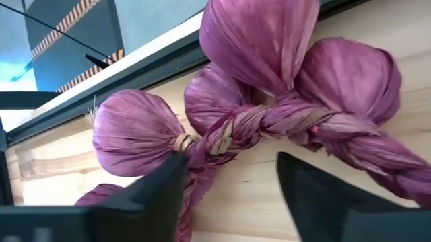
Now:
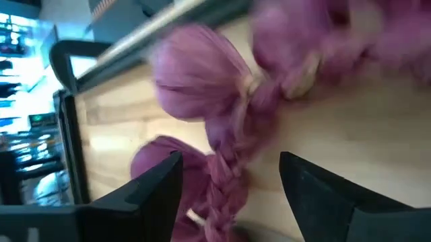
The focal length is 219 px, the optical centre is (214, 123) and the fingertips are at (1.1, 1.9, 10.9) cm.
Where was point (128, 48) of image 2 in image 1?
[64, 104]
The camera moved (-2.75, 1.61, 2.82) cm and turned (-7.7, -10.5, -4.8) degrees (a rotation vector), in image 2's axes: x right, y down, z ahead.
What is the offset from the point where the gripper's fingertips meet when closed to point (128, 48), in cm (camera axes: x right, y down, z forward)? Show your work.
In image 1: (64, 104)
Lens distortion: small
Corrected for the turn = (64, 104) rotated by (7.7, 10.5, 4.8) degrees = (117, 67)
Shift in y = 67 - 48 = 19 px
Pixels from centre = 67 - 123 = -56 px
Depth = (focal length * move down - pixels from centre * move ahead) / shift = (219 * 1.61 - (-56) * 2.82) / 19 = (352.59 - (-157.92)) / 19 = 510.51 / 19 = 26.9 cm
Right of the camera = (x - centre x) * depth / focal length = (128 - 214) * 26.9 / 219 = -10.6 cm
Down from the camera = (y - centre y) * depth / focal length = (48 - 123) * 26.9 / 219 = -9.2 cm
Offset = (right, down, depth) - fingertips = (-10.6, -9.2, 26.9) - (1.1, 1.9, 10.9) = (-11.7, -11.1, 16.0) cm
Is that point where the fingertips would close? no
